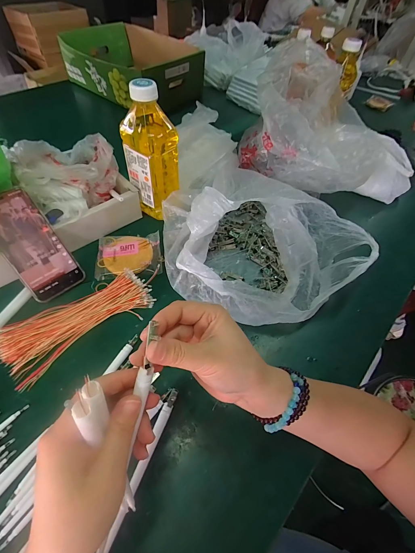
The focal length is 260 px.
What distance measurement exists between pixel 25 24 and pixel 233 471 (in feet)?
8.988

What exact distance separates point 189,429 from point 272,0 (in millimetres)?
2808

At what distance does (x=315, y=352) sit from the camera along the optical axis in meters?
0.389

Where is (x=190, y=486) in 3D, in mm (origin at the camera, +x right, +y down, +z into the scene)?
(-19, 228, 285)

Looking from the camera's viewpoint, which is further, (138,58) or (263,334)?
(138,58)

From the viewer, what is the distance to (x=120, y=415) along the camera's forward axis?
18.2 centimetres

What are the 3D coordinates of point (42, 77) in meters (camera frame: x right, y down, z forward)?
(-0.706, -0.849, 1.123)

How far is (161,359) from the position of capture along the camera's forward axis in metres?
0.186

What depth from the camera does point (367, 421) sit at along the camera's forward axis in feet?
0.843

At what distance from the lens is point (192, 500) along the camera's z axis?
277 mm

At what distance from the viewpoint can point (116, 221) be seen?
19.61 inches

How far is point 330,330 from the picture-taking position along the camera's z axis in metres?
0.418

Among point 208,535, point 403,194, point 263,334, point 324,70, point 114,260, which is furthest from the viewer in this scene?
point 403,194

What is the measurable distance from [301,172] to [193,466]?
530 mm

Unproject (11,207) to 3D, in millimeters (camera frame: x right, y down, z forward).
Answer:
(-285, -101, 382)

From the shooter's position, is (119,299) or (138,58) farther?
(138,58)

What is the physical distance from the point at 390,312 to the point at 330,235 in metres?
0.161

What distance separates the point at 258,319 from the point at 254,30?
1139 millimetres

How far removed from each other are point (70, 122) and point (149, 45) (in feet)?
1.368

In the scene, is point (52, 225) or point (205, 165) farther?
point (205, 165)

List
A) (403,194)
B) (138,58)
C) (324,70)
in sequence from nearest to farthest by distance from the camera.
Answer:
(324,70) → (403,194) → (138,58)

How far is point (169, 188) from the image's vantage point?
1.654 feet

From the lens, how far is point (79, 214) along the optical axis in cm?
43.1
